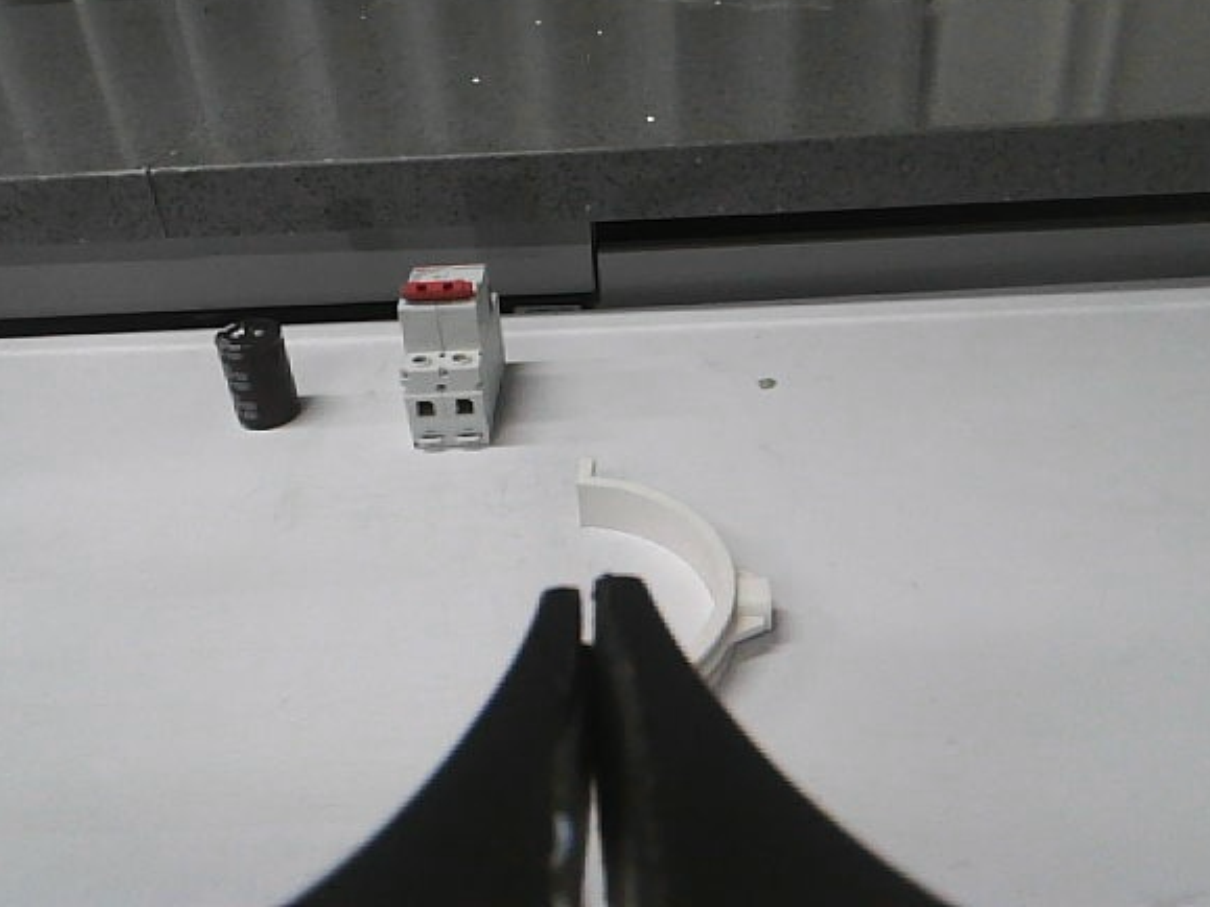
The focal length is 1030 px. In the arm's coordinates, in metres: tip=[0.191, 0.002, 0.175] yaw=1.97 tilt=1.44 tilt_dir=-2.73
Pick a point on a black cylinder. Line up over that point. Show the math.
Black cylinder: pixel (253, 362)
Where the gripper would land: below the image
Offset right in the image ≈ -0.166 m
Offset up in the image ≈ 0.332 m
Image right, in the arm's axes = (cos(yaw), sin(yaw)) = (cos(1.97), sin(1.97)) = (-0.389, 0.921)
Image up, in the arm's axes = (-sin(yaw), cos(yaw)) = (-0.921, -0.389)
Move = offset right × image right + offset up × image up = -0.166 × (-0.389, 0.921) + 0.332 × (-0.921, -0.389) = (-0.241, -0.282) m
New position = tip + move = (0.191, 0.002) + (-0.241, -0.282) = (-0.050, -0.280) m
Distance to move = √((-0.241)² + (-0.282)²) = 0.371 m
Already lined up (within 0.02 m)? 0.371 ≥ 0.02, so no
